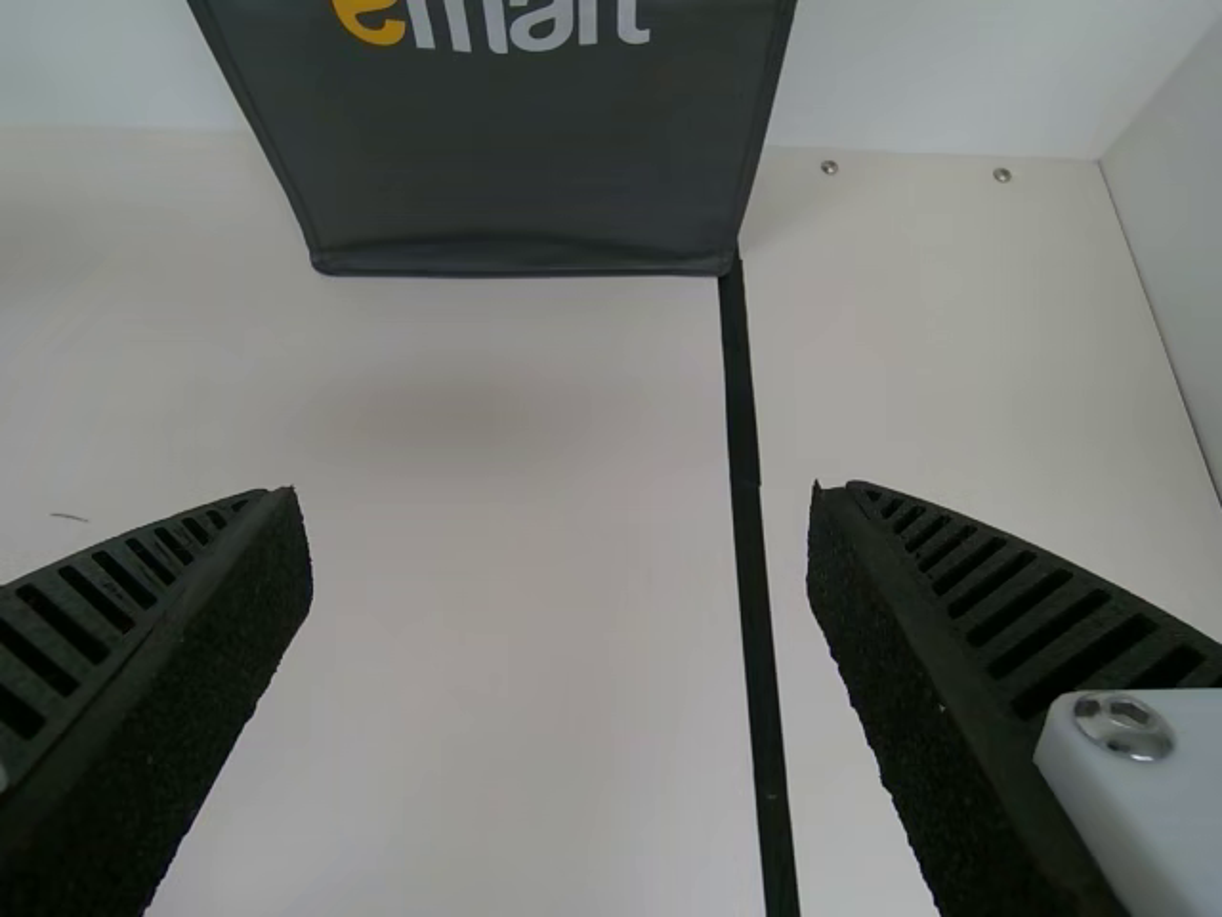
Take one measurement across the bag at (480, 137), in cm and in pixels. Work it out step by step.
Real span ≈ 28.9 cm
Edges: (258, 137), (762, 137)
Span in the image = 762 − 258 = 504 px
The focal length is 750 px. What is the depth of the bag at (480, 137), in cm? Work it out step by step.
Depth = focal length × real span / span in the image = 750 × 28.9 / 504 = 43.0 cm
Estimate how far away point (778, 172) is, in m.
0.584
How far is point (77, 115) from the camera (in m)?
0.568
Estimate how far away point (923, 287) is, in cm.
54.3
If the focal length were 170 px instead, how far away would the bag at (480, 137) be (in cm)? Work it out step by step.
Depth = focal length × real span / span in the image = 170 × 28.9 / 504 = 9.7 cm
